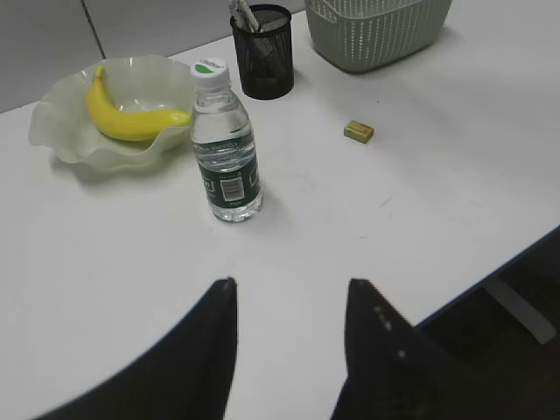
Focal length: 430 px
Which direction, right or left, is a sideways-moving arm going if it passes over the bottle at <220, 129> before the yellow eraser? right
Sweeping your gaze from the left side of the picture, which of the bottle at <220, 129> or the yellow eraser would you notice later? the yellow eraser
